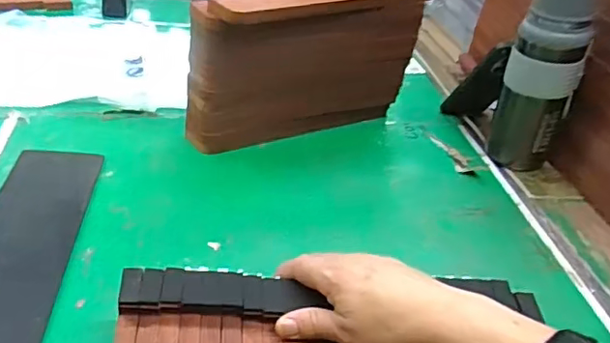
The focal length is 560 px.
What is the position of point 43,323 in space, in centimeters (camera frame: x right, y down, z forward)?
(-22.2, 12.9, 45.9)

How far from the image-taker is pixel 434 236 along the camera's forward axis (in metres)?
0.635

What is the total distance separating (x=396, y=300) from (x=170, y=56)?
63.8 cm

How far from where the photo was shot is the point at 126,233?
56.2 cm

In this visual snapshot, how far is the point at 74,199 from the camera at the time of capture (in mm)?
588

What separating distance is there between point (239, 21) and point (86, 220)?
27.3cm

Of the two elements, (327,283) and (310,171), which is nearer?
(327,283)

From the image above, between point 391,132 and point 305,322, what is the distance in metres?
0.468

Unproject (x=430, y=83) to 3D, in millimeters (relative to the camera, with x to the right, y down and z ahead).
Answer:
(209, -147, 974)

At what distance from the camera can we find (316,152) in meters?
0.763

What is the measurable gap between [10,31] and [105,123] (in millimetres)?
310

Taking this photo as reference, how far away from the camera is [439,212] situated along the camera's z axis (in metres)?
0.676

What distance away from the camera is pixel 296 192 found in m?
0.676

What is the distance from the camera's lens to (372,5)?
69.7cm

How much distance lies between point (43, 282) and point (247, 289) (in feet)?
0.669

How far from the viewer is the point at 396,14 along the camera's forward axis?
728 millimetres

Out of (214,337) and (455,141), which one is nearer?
(214,337)

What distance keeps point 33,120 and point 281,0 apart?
0.357 meters

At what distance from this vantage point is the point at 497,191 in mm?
733

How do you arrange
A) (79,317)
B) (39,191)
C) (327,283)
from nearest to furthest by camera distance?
1. (327,283)
2. (79,317)
3. (39,191)

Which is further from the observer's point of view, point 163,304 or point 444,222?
point 444,222

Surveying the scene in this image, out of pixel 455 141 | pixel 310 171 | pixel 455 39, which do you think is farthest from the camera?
pixel 455 39

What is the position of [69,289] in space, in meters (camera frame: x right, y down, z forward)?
(-0.214, 0.107, 0.491)
